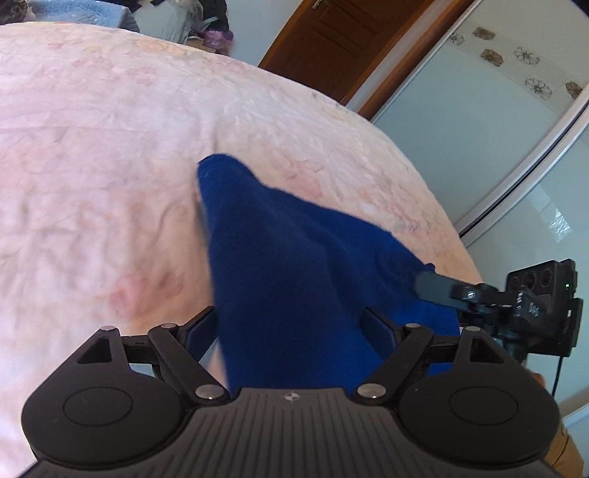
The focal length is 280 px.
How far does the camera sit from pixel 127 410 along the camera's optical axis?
0.05 meters

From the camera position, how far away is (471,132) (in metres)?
0.80

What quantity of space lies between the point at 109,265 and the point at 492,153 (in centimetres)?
104.8

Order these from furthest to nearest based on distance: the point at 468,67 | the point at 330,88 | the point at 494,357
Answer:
the point at 330,88 > the point at 468,67 > the point at 494,357

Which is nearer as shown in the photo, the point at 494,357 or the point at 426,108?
the point at 494,357

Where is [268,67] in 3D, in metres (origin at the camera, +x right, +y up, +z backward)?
(-0.180, 1.428, -1.896)

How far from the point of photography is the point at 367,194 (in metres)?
0.36

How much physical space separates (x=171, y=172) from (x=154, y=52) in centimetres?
29.7

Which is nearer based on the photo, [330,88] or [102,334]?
[102,334]

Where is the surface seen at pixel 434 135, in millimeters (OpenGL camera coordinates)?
(582, 434, -943)

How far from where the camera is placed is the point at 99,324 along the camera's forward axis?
10.7 cm

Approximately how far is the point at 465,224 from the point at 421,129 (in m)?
0.48

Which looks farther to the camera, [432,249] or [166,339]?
[432,249]

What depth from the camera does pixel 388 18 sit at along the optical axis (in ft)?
5.35

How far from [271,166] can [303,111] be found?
9.10 inches

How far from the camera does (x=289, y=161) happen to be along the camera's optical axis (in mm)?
300

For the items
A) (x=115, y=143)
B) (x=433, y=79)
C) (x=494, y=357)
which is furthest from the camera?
(x=433, y=79)

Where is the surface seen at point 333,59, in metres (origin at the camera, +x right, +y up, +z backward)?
(0.360, 1.555, -1.929)

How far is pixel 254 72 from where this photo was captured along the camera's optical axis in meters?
0.45

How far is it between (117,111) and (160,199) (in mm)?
119

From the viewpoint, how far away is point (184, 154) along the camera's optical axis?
0.698ft

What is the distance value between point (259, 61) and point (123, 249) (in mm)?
2301

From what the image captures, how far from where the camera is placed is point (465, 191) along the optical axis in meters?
0.81
